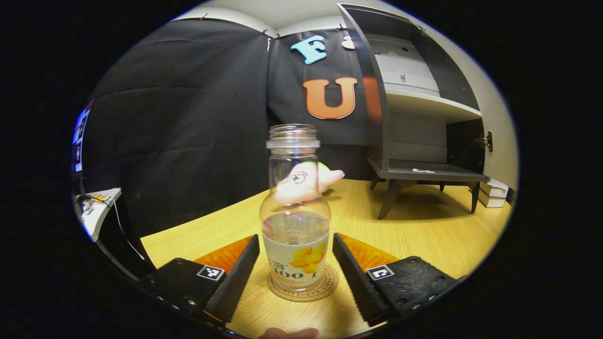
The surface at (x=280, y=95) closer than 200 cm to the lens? yep
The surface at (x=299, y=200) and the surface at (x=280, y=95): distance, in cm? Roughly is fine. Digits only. 85
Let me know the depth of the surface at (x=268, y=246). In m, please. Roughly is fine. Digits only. 0.11
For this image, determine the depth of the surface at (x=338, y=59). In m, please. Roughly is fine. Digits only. 0.61
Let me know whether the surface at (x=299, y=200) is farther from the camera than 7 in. nope
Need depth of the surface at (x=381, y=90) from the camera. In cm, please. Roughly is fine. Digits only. 24
